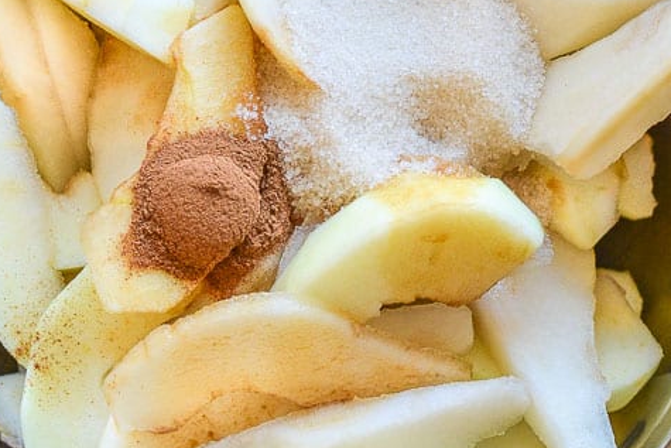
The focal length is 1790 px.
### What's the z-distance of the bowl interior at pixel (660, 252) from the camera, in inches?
15 inches

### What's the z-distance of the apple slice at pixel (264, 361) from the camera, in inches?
14 inches

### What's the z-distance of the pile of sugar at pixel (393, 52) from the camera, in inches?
14 inches

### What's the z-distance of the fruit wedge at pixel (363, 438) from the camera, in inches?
13 inches

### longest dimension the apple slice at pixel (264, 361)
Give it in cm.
7 centimeters

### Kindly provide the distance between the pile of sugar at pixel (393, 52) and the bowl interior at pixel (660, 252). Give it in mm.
72 millimeters

